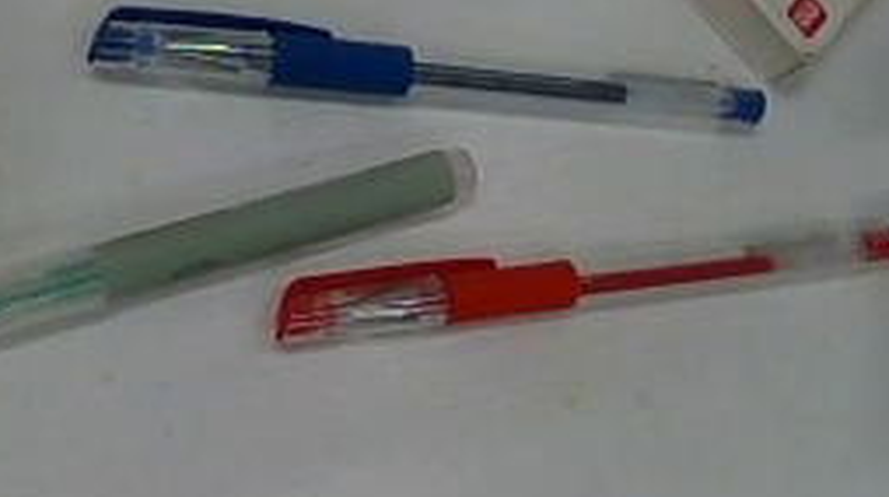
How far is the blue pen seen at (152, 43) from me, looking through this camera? Around 10.4 in
